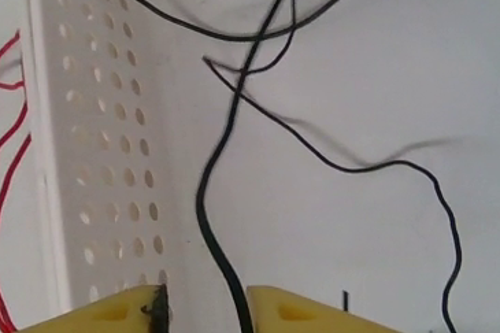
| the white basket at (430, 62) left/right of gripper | Right. |
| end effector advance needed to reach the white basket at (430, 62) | 0.140 meters. |
